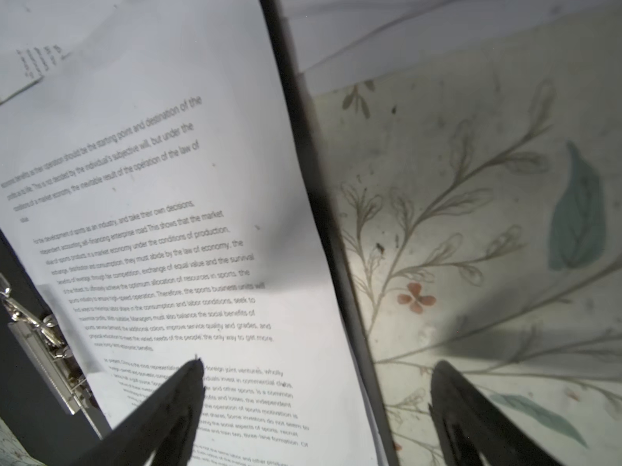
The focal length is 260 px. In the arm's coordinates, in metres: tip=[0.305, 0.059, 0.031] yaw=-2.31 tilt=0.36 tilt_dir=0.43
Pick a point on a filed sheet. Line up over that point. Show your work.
Filed sheet: pixel (184, 249)
Spot straight below the gripper: (332, 333)
Error right in the image: about -0.074 m
Error up in the image: about 0.028 m
Image right, in the arm's axes = (cos(yaw), sin(yaw)) = (cos(-2.31), sin(-2.31)) = (-0.674, -0.739)
Image up, in the arm's axes = (-sin(yaw), cos(yaw)) = (0.739, -0.674)
Move = error right * image right + error up * image up = -0.074 * (-0.674, -0.739) + 0.028 * (0.739, -0.674) = (0.071, 0.036) m
New position = tip + move = (0.305, 0.059) + (0.071, 0.036) = (0.376, 0.095) m
Distance to move = sqrt(0.071^2 + 0.036^2) = 0.080 m
Lined up before the move (within 0.02 m)? 0.080 >= 0.02, so no
